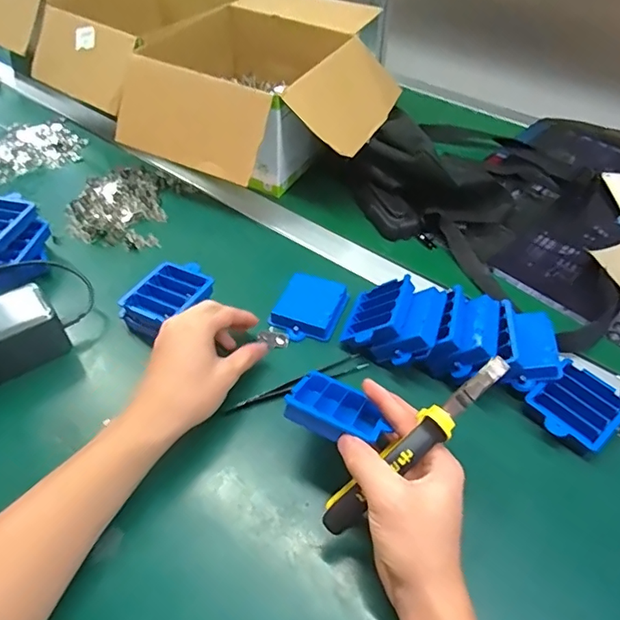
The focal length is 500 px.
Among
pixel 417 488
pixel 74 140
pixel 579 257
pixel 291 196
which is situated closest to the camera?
pixel 417 488

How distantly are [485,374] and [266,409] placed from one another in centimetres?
18.2

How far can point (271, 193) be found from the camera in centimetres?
64.0

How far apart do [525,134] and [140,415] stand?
2.174 feet

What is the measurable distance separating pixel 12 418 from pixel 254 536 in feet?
0.781

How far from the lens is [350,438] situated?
339mm

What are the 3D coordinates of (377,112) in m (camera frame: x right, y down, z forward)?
(0.082, -0.239, 0.606)

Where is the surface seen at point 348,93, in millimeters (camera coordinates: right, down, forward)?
(46, -256, 592)

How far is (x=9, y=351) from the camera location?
42.7cm

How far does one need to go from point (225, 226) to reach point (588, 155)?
20.20 inches

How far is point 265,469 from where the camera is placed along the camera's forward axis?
0.394 metres

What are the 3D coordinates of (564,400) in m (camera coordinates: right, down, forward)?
(0.214, 0.076, 0.421)

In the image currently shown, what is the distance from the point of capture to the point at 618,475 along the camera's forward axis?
0.394 m

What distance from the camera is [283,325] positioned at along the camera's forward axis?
19.15 inches

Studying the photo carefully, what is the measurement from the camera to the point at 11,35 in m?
0.930

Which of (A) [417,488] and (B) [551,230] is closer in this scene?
(A) [417,488]

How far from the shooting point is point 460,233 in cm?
57.6

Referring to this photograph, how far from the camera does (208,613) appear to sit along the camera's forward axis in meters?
0.328

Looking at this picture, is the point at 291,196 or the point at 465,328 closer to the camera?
the point at 465,328

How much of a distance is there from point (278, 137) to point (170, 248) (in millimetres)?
177

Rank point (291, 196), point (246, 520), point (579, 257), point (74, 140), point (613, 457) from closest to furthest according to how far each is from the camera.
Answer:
1. point (246, 520)
2. point (613, 457)
3. point (579, 257)
4. point (291, 196)
5. point (74, 140)

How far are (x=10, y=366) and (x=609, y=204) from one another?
26.90 inches

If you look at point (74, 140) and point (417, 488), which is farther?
point (74, 140)
